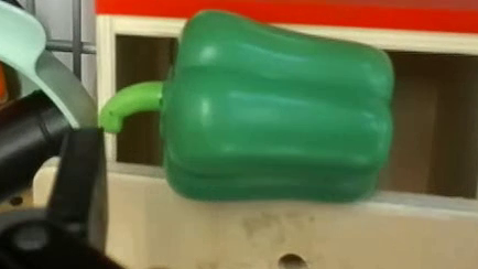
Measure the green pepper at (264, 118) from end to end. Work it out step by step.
Physical size ≈ 6.7 cm
Opposite edges: (128, 86), (389, 148)
Size in pixels = √((389 − 128)² + (148 − 86)²) = 268 px
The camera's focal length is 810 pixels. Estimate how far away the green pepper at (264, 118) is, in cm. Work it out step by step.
Depth = focal length × physical size ÷ size in pixels = 810 × 6.7 ÷ 268 = 20.2 cm
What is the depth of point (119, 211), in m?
0.227
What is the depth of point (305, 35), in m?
0.201
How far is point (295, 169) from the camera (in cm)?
19.5
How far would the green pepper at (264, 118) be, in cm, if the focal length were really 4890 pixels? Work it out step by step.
Depth = focal length × physical size ÷ size in pixels = 4890 × 6.7 ÷ 268 = 122.2 cm
